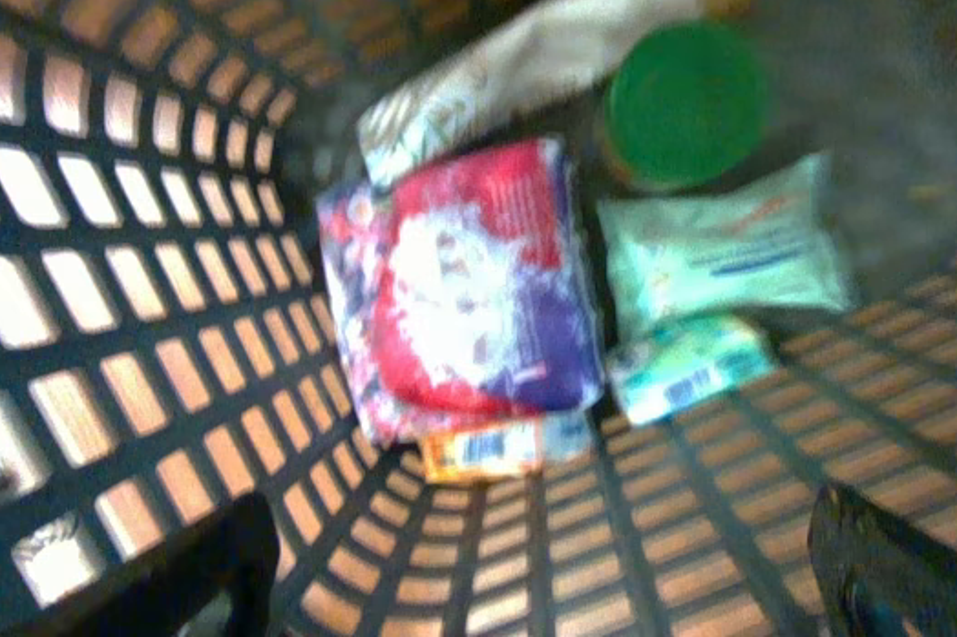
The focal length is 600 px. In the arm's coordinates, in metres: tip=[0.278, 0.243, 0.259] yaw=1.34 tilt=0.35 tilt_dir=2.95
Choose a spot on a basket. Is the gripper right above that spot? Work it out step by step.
Basket: pixel (170, 92)
Where the gripper would land: (550, 337)
Offset right in the picture ≈ -0.155 m
Offset up in the picture ≈ 0.104 m
Picture right, in the arm's axes = (cos(yaw), sin(yaw)) = (cos(1.34), sin(1.34)) = (0.229, 0.973)
Picture up, in the arm's axes = (-sin(yaw), cos(yaw)) = (-0.973, 0.229)
Move = offset right * picture right + offset up * picture up = -0.155 * (0.229, 0.973) + 0.104 * (-0.973, 0.229) = (-0.137, -0.127) m
Target = tip + move = (0.278, 0.243) + (-0.137, -0.127) = (0.141, 0.116) m
Distance to move = sqrt((-0.137)^2 + (-0.127)^2) = 0.187 m
Lined up (within 0.02 m)? 0.187 >= 0.02, so no
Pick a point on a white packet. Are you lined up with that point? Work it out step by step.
White packet: pixel (543, 59)
Where the gripper would land: (550, 337)
Offset right in the picture ≈ -0.005 m
Offset up in the picture ≈ 0.136 m
Picture right, in the arm's axes = (cos(yaw), sin(yaw)) = (cos(1.34), sin(1.34)) = (0.229, 0.973)
Picture up, in the arm's axes = (-sin(yaw), cos(yaw)) = (-0.973, 0.229)
Move = offset right * picture right + offset up * picture up = -0.005 * (0.229, 0.973) + 0.136 * (-0.973, 0.229) = (-0.133, 0.026) m
Target = tip + move = (0.278, 0.243) + (-0.133, 0.026) = (0.145, 0.269) m
Distance to move = sqrt((-0.133)^2 + 0.026^2) = 0.136 m
Lined up (within 0.02 m)? 0.136 >= 0.02, so no
